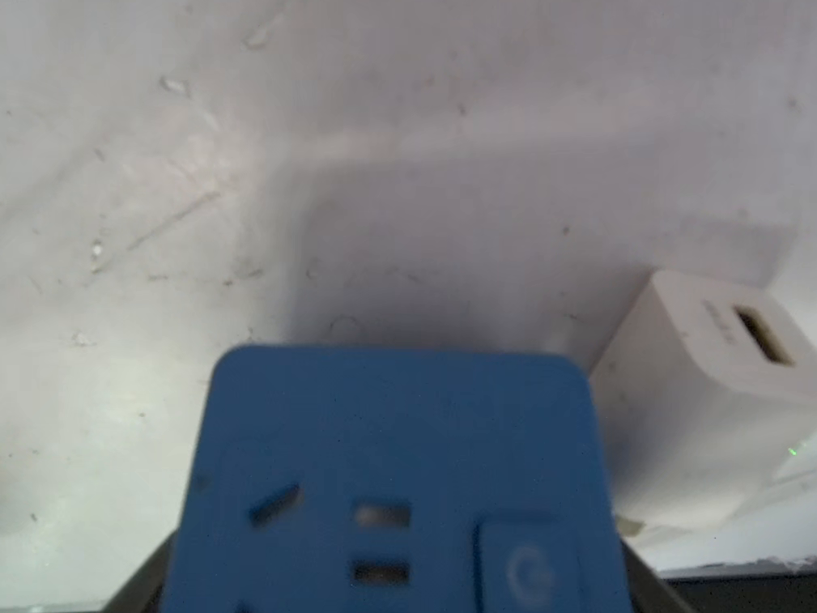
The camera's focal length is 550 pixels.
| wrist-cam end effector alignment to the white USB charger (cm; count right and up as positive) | (4.8, 3.4) |
